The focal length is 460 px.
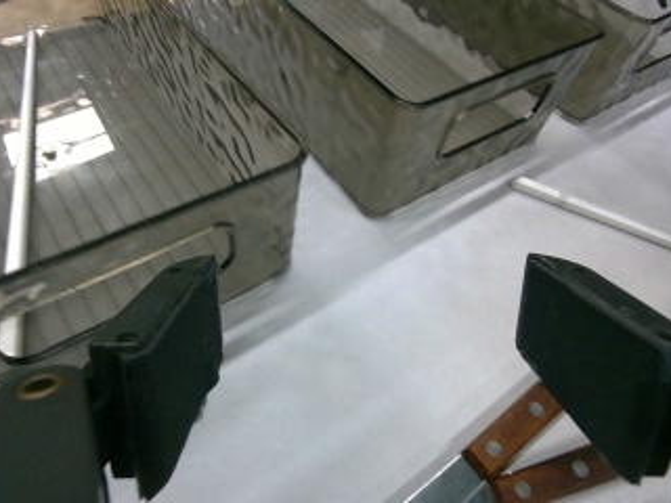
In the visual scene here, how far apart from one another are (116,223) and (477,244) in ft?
0.619

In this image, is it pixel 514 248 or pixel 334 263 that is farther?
pixel 514 248

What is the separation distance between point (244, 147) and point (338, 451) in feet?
0.456

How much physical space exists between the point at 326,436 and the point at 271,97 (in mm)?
200

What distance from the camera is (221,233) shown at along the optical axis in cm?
16.8

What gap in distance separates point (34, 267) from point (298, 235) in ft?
0.431

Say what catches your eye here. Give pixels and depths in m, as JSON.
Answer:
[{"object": "wooden handles", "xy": [521, 445], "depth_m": 0.180}]

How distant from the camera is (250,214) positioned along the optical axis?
168 millimetres

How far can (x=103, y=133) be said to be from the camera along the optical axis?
26.1cm

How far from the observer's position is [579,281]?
0.277ft

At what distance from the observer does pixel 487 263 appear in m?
0.244

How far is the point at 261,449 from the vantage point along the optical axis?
176 mm

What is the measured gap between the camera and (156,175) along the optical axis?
247 millimetres

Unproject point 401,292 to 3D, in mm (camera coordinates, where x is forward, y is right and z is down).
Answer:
(226, 33, 20)

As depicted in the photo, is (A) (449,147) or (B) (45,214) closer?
(B) (45,214)

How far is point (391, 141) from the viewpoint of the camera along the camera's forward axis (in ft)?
0.680

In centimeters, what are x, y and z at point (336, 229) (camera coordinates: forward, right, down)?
(24.5, 0.1, -1.2)

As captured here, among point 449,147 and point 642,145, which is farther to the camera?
point 642,145
